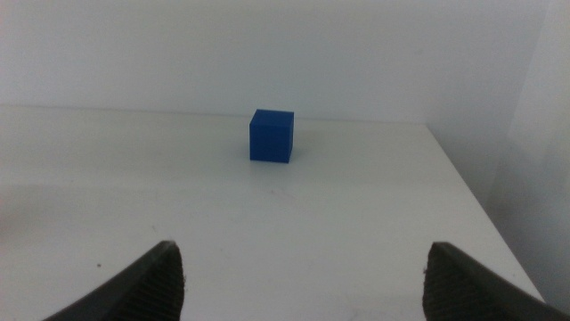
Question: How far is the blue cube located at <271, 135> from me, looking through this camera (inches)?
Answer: 19.2 inches.

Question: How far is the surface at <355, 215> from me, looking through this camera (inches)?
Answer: 16.7 inches.

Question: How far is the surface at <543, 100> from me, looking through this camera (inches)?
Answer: 22.0 inches.

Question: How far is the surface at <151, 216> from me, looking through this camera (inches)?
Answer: 16.0 inches.

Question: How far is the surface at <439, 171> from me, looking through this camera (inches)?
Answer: 20.2 inches.

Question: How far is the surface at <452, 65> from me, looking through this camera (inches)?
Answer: 23.6 inches.

